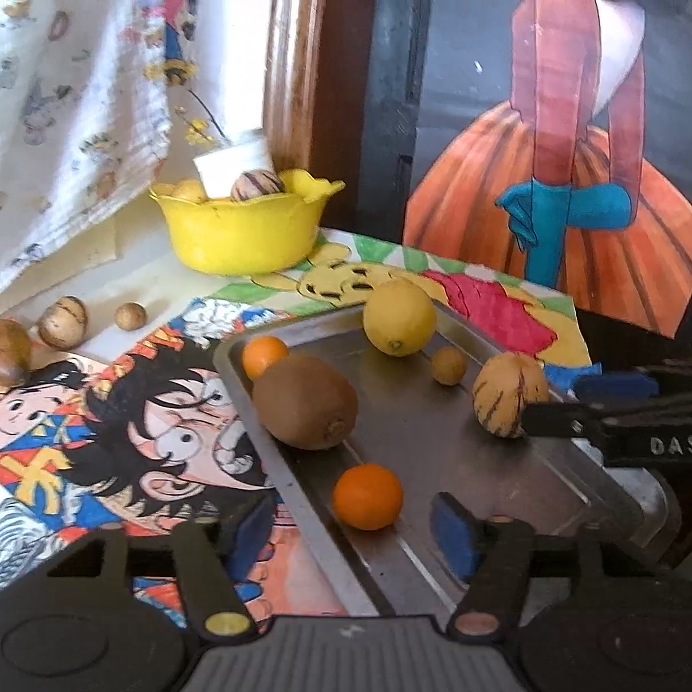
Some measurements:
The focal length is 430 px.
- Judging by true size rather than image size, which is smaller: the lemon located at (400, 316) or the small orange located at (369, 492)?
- The small orange
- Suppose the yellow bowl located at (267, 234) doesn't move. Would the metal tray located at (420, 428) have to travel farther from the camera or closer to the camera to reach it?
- Farther
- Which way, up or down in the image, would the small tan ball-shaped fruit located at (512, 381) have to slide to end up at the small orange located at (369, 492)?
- Down
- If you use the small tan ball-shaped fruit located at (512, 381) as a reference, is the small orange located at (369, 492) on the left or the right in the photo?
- Left
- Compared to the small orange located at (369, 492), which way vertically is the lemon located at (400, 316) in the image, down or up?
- Up
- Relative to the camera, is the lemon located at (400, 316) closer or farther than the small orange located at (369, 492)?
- Farther
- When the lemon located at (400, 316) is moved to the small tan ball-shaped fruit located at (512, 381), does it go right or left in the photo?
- Right
